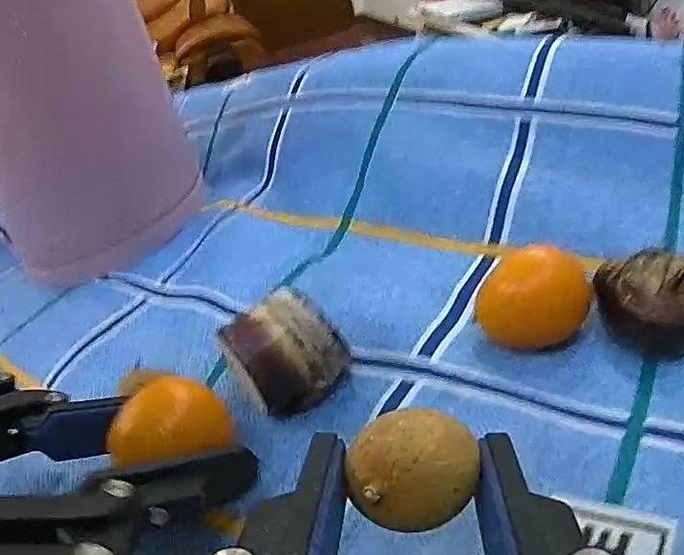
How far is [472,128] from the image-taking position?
11.30 inches

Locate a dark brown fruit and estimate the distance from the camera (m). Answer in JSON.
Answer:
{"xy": [657, 302], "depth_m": 0.175}

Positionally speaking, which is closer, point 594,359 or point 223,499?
point 223,499

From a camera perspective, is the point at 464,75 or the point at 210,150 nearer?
the point at 464,75

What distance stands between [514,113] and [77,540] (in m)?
0.263

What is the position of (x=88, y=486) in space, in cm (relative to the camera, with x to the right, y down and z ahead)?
(-6.6, 5.2, 13.3)

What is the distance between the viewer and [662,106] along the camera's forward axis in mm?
241

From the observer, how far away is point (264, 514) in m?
0.093

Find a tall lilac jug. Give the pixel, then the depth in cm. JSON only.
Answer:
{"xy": [55, 73], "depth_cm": 27.7}

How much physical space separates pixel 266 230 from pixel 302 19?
4.292 meters

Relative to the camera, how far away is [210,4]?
3.411m

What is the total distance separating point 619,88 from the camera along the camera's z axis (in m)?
0.256

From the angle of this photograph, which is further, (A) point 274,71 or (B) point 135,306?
(A) point 274,71

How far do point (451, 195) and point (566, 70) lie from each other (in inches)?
3.63

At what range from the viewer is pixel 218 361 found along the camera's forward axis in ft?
0.776

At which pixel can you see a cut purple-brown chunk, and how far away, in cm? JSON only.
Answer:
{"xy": [285, 350], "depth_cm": 19.6}

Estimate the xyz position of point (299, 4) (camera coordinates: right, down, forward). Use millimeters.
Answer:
(-358, -2052, 4084)

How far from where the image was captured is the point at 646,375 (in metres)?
0.177

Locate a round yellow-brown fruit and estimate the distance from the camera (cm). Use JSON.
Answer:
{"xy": [414, 471], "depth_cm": 10.4}

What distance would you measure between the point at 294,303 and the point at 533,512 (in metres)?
0.129

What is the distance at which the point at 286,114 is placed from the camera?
363mm
